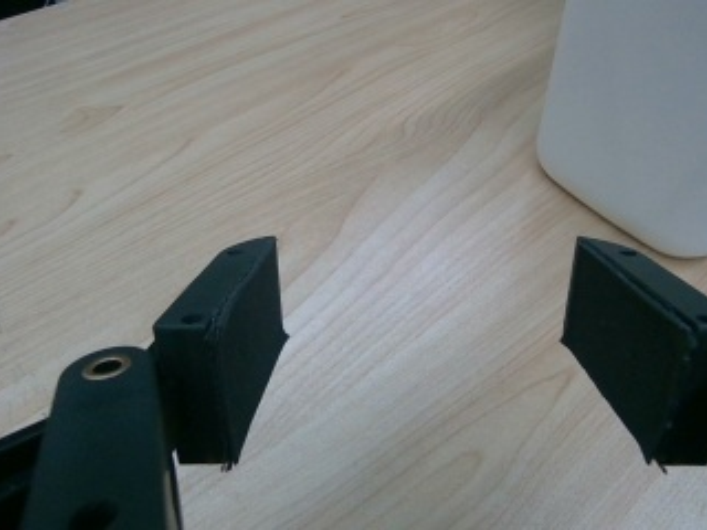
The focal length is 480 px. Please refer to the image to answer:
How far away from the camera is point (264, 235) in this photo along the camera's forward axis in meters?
0.235

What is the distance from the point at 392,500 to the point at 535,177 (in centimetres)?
17.2

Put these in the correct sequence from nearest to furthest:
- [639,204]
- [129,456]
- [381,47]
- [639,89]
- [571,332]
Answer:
1. [129,456]
2. [571,332]
3. [639,89]
4. [639,204]
5. [381,47]

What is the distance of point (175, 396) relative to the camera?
0.249 feet

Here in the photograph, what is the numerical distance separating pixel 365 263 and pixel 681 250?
13.8 cm

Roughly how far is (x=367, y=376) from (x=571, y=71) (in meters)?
0.152

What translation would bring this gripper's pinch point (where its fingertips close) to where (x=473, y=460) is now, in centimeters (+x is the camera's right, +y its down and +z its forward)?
(2.4, 6.0, 5.0)

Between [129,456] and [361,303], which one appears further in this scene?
[361,303]

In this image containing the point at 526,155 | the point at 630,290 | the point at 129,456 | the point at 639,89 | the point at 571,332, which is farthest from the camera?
the point at 526,155

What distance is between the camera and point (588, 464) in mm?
157

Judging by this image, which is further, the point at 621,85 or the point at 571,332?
the point at 621,85

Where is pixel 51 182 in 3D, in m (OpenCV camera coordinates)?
(-0.163, -0.045, 0.271)

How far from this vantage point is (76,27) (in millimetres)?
383

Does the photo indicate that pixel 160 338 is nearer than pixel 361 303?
Yes

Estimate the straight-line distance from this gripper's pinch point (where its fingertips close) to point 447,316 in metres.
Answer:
0.089

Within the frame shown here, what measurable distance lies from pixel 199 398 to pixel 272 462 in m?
0.105

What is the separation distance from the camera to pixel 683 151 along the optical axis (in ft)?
0.561

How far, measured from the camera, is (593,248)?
9.4 centimetres

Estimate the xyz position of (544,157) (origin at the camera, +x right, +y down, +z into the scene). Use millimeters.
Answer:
(96, -54, 234)

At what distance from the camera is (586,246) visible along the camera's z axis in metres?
0.096

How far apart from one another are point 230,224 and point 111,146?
0.342 feet

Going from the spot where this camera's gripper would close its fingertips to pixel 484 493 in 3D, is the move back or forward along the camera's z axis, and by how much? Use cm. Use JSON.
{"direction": "forward", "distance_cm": 4.3}

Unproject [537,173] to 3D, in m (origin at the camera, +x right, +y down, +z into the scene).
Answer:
(0.097, -0.048, 0.246)

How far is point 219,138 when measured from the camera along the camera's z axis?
0.285 m

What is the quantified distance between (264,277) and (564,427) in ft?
0.424

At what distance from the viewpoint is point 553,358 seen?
7.17 inches

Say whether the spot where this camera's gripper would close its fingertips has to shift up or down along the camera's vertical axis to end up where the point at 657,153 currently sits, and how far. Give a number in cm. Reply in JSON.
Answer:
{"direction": "up", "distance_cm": 5.2}
